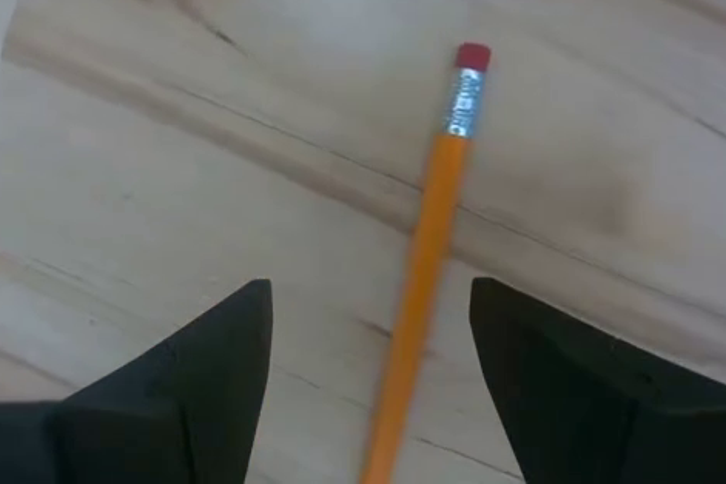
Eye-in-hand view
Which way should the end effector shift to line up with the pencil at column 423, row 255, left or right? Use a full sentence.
The lateral correction needed for the pencil at column 423, row 255 is to the right.
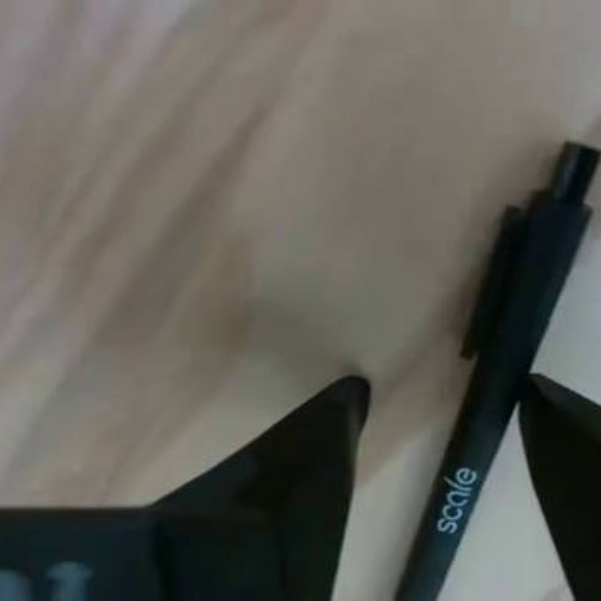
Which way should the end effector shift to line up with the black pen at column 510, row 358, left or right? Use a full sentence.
The lateral correction needed for the black pen at column 510, row 358 is to the right.
